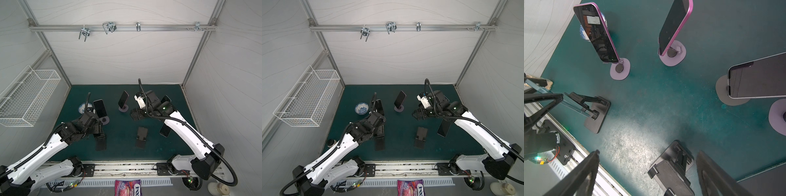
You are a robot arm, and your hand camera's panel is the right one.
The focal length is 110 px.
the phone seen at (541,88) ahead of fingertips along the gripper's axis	12 centimetres.
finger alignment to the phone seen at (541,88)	19 centimetres left, 1 centimetre up.
